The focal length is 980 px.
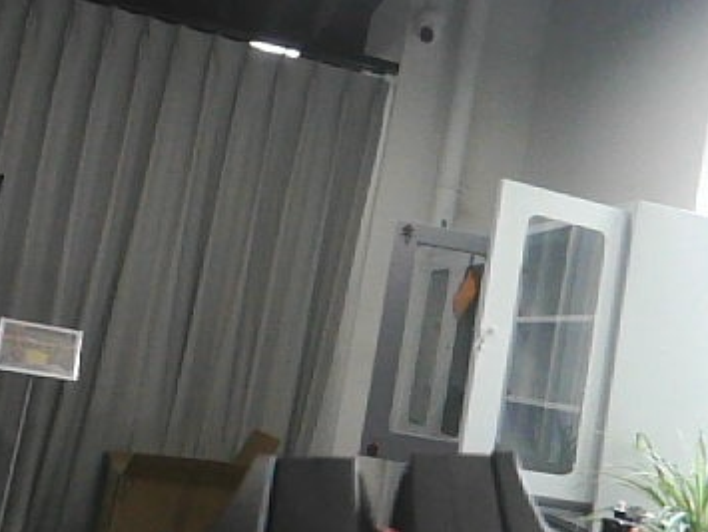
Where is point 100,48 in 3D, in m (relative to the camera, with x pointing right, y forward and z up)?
(-1.072, 4.223, 0.922)

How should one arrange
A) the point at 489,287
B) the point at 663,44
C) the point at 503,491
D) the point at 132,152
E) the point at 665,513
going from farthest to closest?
1. the point at 132,152
2. the point at 663,44
3. the point at 489,287
4. the point at 665,513
5. the point at 503,491

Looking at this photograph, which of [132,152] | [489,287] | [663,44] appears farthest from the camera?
[132,152]

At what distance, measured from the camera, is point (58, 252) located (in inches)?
159.85

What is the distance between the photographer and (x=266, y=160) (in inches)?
170.51

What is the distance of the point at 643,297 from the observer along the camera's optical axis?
98.54 inches

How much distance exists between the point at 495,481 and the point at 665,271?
255.1 cm

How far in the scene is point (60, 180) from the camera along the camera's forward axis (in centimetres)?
410.3

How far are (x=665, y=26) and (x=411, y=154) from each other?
50.35 inches

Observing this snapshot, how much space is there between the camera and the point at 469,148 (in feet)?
14.64

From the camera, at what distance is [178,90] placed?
427.6 centimetres

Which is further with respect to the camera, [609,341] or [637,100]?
[637,100]

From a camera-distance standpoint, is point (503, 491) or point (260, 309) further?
point (260, 309)

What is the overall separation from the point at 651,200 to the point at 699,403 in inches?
40.85

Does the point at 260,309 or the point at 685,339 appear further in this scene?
the point at 260,309

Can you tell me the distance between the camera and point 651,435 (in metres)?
2.48

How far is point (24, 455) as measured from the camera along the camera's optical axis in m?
3.96

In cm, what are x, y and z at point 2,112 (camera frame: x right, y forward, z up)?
(-144.0, 411.0, 63.1)

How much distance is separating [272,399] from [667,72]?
208.2 centimetres

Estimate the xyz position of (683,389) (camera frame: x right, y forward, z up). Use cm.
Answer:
(84.6, 251.5, -31.9)

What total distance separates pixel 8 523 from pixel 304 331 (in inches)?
55.02

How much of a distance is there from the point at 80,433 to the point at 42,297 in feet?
1.93

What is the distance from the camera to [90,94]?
4.19 m
